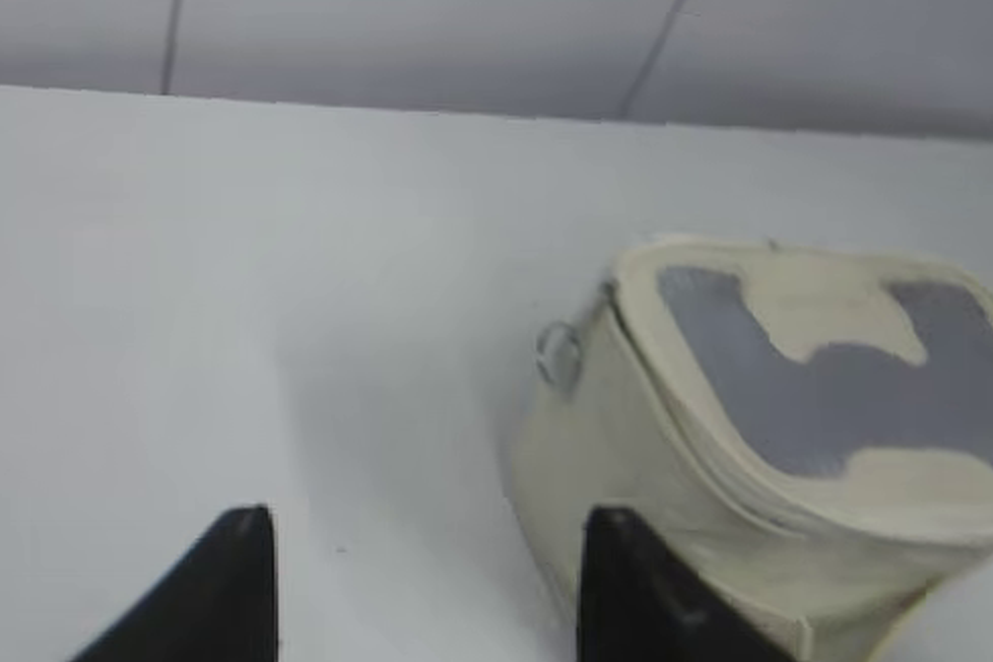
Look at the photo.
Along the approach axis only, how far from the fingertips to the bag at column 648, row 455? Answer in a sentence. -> The approach-axis offset between the TCP and the bag at column 648, row 455 is 23.3 cm.
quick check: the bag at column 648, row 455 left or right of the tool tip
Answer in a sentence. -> Horizontally, the bag at column 648, row 455 is offset from the gripper to the right.
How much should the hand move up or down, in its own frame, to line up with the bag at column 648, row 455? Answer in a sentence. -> The gripper's vertical error to the bag at column 648, row 455, expressed in its own frame, is 11.4 cm down.
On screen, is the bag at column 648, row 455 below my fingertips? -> No.
